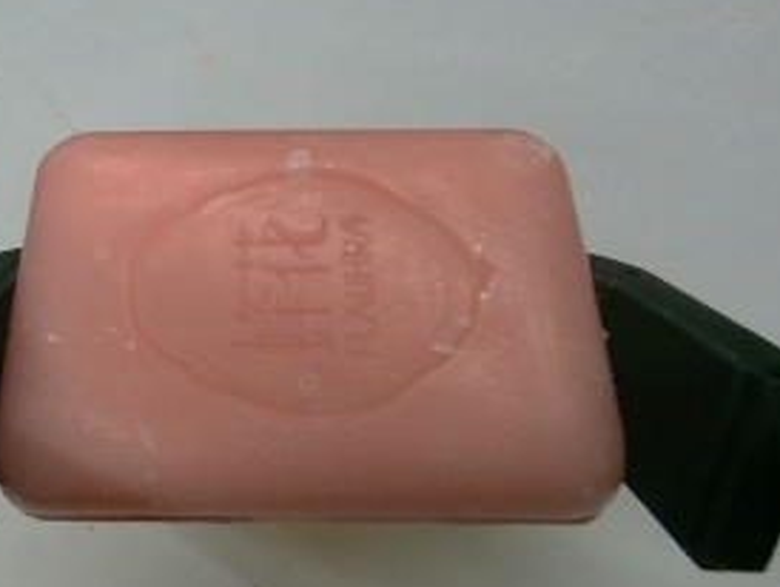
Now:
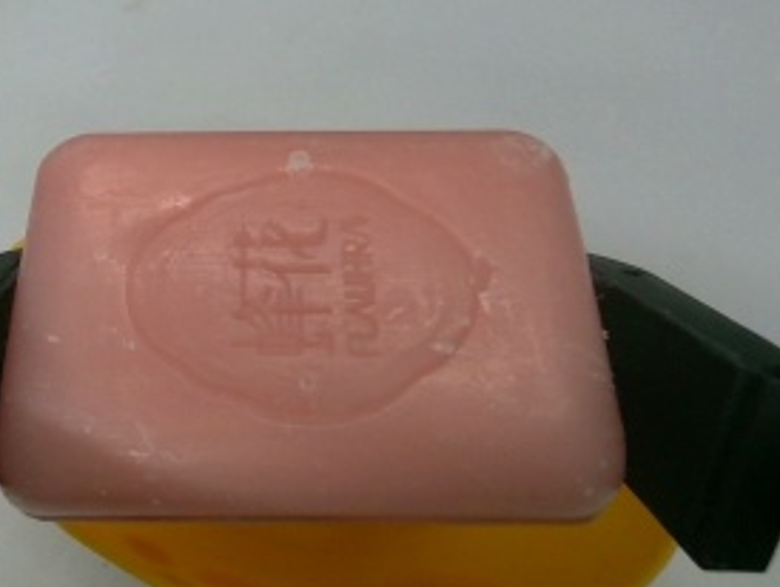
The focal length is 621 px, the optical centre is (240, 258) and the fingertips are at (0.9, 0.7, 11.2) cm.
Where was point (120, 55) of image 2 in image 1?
[193, 96]
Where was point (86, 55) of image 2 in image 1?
[166, 95]
